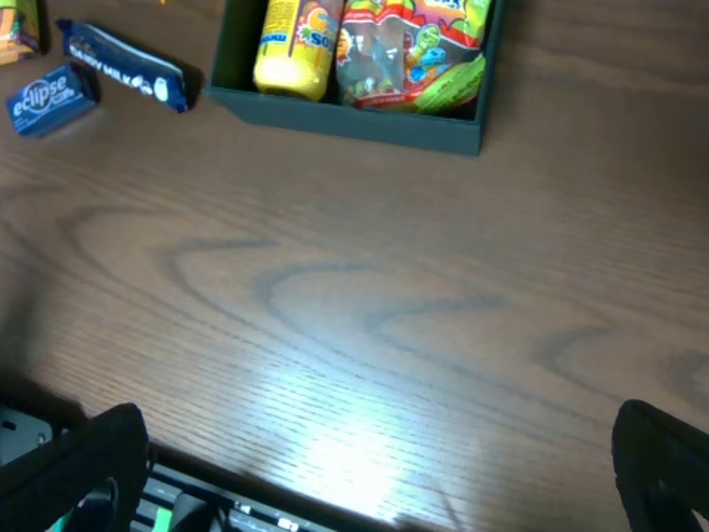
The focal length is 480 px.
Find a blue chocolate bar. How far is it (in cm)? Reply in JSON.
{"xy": [56, 98], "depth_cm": 43.2}
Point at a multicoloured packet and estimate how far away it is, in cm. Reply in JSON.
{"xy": [411, 59], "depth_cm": 35.9}
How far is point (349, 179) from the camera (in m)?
0.403
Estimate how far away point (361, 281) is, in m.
0.398
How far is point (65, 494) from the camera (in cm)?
7.2
